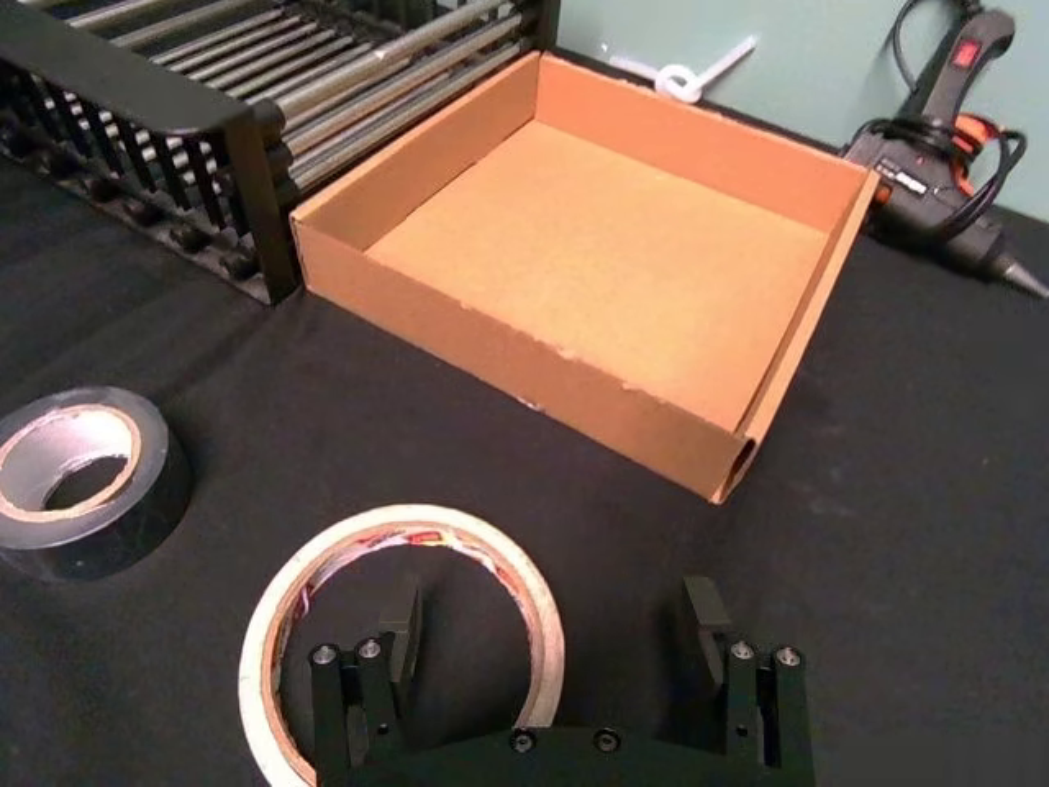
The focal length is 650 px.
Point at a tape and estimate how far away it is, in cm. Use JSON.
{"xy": [86, 540], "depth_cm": 18.5}
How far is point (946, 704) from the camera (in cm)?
19.6
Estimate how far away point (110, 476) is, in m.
0.221
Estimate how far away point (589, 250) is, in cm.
31.9
